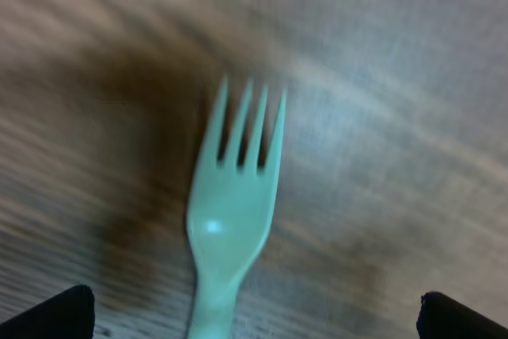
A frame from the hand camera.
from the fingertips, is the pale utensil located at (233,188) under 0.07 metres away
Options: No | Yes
Yes

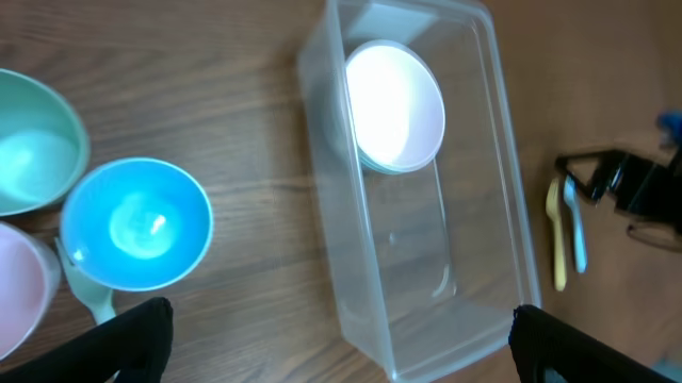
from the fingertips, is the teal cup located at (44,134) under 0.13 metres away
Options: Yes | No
No

